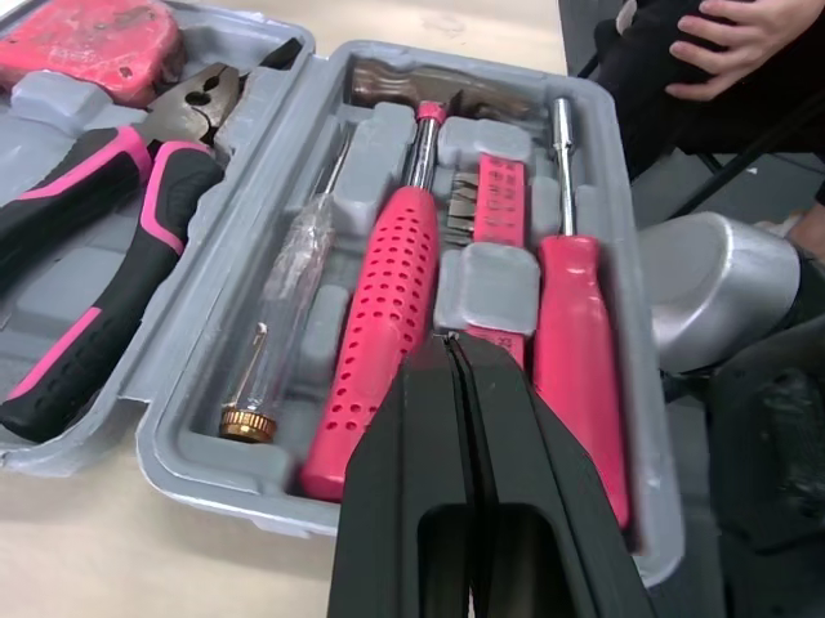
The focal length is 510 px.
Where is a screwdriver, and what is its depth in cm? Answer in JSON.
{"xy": [574, 335], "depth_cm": 13.4}
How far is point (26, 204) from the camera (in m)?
0.143
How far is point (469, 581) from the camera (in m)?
0.060
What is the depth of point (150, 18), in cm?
20.5
